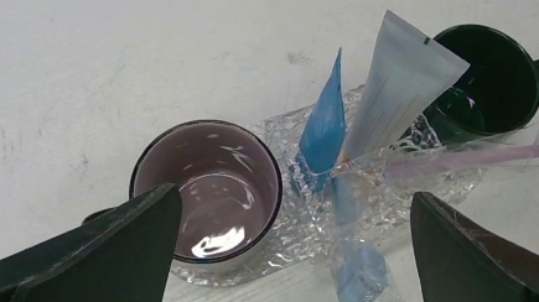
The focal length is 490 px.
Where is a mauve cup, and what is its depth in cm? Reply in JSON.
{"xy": [222, 168], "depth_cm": 36.2}
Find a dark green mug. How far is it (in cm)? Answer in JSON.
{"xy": [495, 98], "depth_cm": 39.4}
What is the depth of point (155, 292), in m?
0.13
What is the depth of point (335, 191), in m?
0.31
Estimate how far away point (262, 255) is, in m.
0.36
